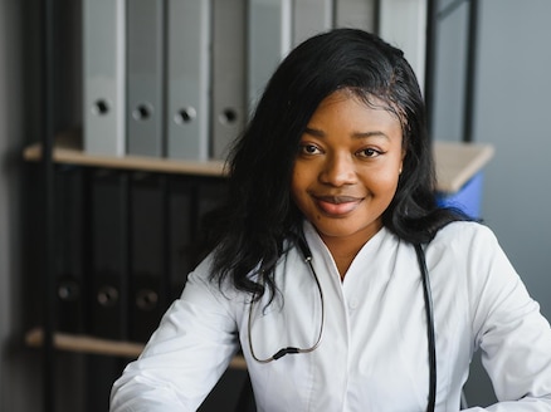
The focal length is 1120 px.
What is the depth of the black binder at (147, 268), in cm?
244.3
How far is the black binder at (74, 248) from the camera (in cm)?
249.0
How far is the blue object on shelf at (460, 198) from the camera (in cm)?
241.9
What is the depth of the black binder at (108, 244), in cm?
246.4
